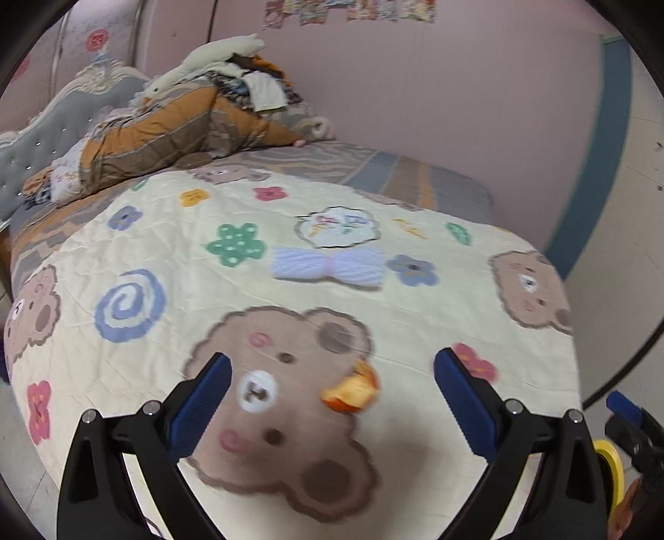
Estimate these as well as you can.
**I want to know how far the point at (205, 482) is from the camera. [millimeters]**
131 millimeters

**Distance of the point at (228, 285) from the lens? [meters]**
0.320 meters

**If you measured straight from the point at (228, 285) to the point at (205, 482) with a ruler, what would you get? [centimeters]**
24.3 centimeters

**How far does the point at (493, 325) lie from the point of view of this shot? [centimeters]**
31.4 centimeters

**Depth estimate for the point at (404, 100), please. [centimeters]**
122.7 centimeters

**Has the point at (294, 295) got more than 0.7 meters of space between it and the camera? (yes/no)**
no

